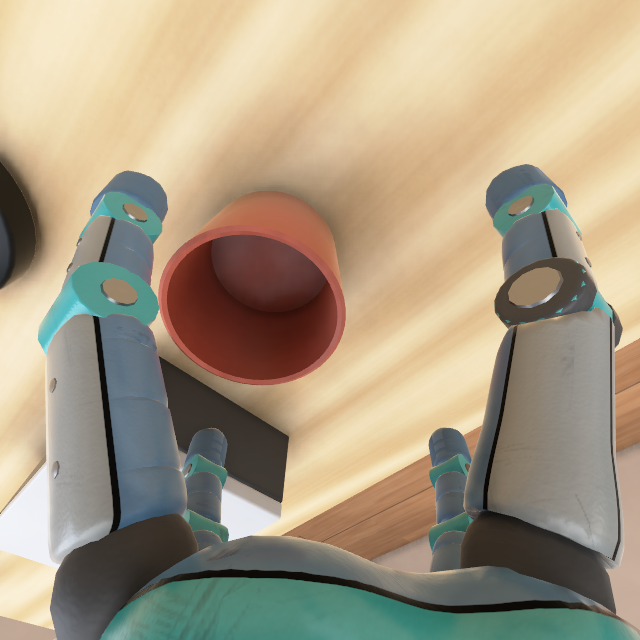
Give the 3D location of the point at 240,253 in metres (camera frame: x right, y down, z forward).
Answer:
(-0.039, -0.032, 0.168)

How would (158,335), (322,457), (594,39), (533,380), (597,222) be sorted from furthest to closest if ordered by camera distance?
(322,457) > (158,335) > (597,222) > (594,39) > (533,380)

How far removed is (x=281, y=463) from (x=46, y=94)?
0.22 meters

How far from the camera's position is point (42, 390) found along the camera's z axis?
23.1 cm

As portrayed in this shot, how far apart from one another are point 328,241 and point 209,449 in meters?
0.10

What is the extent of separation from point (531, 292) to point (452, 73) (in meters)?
0.12

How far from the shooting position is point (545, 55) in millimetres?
133

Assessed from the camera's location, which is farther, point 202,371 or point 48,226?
point 202,371

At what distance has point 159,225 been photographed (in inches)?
3.33

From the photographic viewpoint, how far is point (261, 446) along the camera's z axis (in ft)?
0.74

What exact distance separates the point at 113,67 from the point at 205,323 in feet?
0.35

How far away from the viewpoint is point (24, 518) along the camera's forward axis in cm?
20.5

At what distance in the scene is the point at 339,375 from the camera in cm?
22.1

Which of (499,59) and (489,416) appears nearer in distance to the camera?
(489,416)

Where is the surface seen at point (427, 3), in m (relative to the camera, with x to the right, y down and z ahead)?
(0.039, -0.115, 0.125)

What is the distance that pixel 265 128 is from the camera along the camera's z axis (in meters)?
0.15

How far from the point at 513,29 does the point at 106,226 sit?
0.16 meters

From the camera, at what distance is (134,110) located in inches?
5.68

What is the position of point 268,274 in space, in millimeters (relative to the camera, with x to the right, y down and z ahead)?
(-26, -23, 174)

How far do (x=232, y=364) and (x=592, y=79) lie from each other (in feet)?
0.61

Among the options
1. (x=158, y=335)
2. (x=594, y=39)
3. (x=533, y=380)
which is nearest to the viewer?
(x=533, y=380)

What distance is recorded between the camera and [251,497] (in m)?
0.20

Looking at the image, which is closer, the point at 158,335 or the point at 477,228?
the point at 477,228
